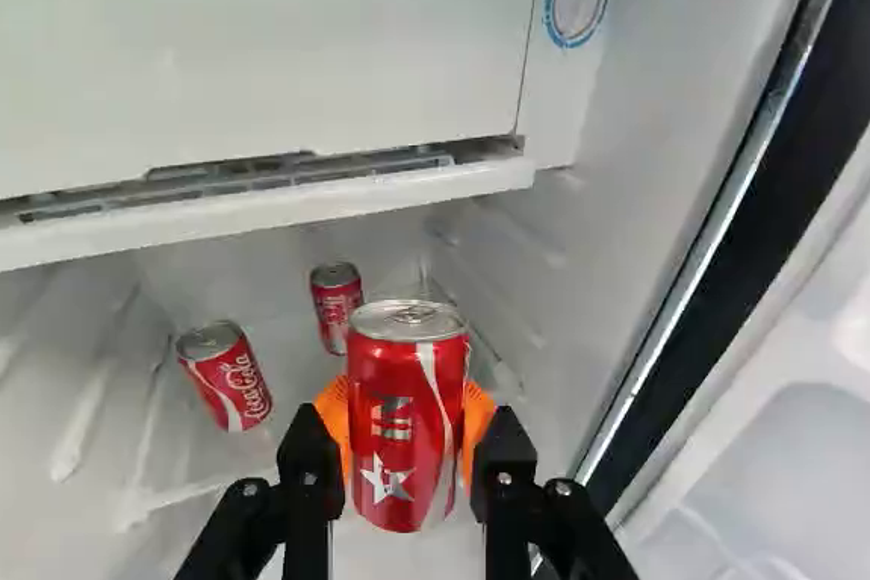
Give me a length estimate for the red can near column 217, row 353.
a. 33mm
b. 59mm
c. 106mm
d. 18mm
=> c
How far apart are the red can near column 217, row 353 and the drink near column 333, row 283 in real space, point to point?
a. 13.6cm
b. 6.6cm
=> a
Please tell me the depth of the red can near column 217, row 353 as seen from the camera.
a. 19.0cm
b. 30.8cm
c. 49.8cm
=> b
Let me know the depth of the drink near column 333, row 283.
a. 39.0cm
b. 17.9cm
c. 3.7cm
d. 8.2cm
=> a
